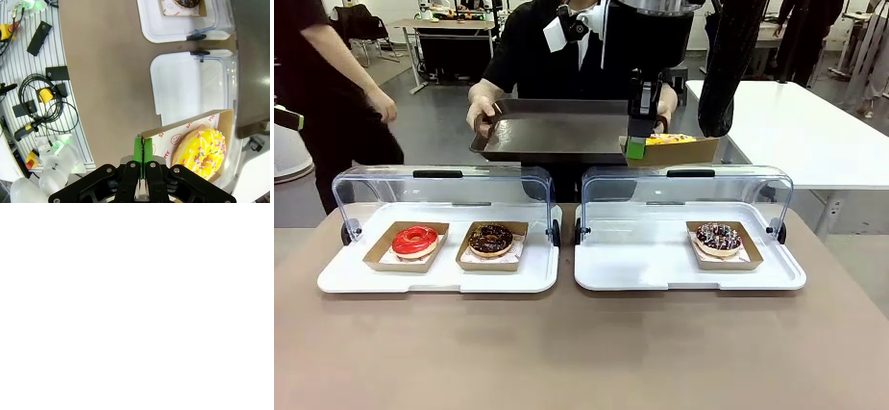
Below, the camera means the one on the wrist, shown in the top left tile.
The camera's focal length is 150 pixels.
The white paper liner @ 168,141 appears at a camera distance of 0.173 m.
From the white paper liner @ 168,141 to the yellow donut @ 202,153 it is 0.046 m.
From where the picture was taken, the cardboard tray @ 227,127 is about 0.198 m away.
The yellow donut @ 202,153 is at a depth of 0.169 m.
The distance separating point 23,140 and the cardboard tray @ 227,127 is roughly 0.875 m.
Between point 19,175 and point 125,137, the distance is 0.727 m.
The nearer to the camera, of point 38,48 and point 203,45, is point 203,45.
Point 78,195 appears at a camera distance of 0.075 m.
